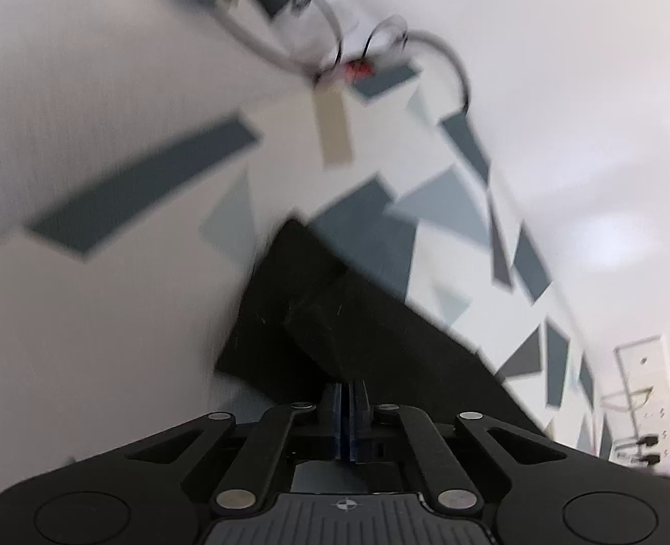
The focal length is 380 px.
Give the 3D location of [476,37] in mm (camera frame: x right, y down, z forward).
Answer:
(177, -304, 396)

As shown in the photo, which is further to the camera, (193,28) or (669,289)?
(669,289)

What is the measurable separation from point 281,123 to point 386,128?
0.452ft

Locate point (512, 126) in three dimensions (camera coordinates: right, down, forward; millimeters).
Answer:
(232, -197, 440)

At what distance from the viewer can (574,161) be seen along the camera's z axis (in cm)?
41.7

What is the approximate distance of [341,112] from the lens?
306 mm

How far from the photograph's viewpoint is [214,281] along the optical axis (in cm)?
18.8

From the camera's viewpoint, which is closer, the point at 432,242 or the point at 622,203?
the point at 432,242

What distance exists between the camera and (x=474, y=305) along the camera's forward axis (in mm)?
340

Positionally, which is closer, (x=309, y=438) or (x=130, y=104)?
(x=309, y=438)

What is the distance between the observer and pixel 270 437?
80 millimetres

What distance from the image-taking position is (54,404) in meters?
0.117

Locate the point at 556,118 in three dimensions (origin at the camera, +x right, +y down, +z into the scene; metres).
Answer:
(0.281, -0.204, 0.400)

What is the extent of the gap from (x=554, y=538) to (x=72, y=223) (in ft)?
0.617

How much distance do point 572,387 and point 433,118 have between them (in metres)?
0.427

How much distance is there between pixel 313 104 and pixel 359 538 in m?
0.289

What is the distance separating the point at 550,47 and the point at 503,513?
19.66 inches

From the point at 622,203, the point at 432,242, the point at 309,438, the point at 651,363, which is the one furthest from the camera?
the point at 651,363

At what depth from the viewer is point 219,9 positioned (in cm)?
21.8

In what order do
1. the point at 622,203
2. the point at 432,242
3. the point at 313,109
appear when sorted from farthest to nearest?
the point at 622,203 → the point at 432,242 → the point at 313,109

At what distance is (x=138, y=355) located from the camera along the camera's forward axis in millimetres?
150

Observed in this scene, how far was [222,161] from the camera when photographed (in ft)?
0.670

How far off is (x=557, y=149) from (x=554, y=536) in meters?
0.504
